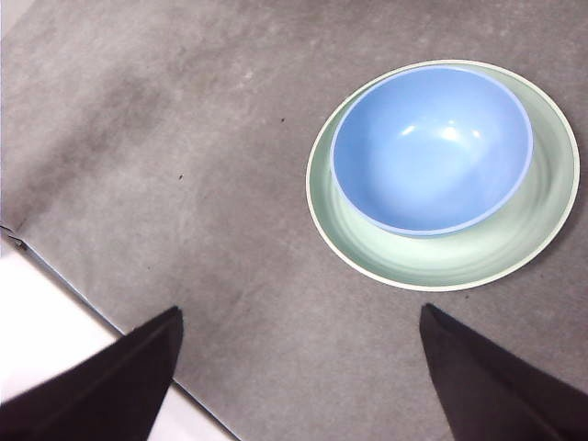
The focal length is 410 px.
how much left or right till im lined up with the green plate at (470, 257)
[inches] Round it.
It's 5 in to the right.

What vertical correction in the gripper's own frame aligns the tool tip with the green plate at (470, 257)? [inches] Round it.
Move the gripper 3 in down.

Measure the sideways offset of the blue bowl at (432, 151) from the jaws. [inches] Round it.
Estimate: 4 in to the right.

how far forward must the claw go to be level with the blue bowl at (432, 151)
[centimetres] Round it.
About 25 cm.

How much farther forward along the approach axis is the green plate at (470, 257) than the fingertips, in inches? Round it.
That'd be 7 in.

